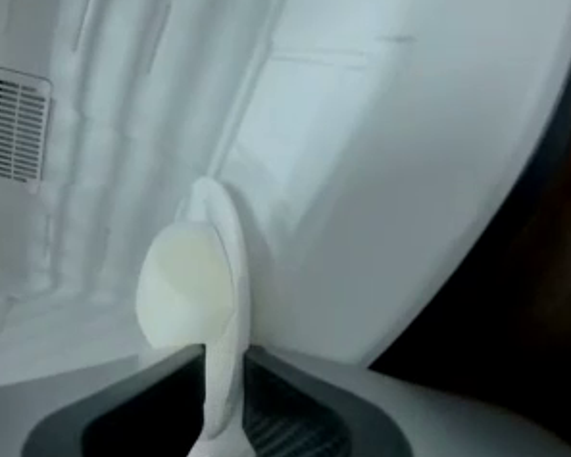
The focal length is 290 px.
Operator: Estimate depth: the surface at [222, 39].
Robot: 19.2 centimeters
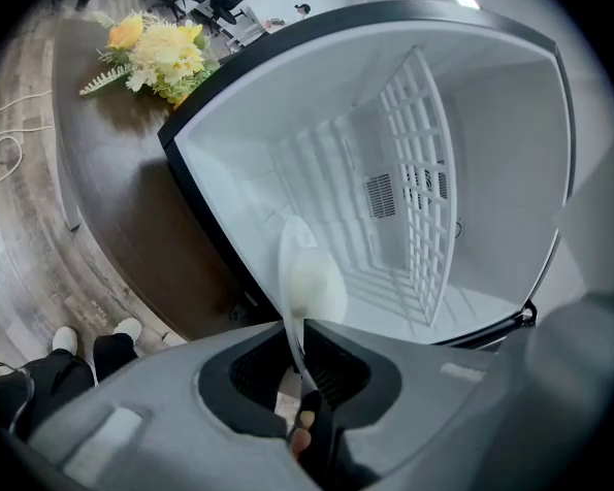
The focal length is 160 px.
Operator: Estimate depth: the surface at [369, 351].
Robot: 6.3 centimeters
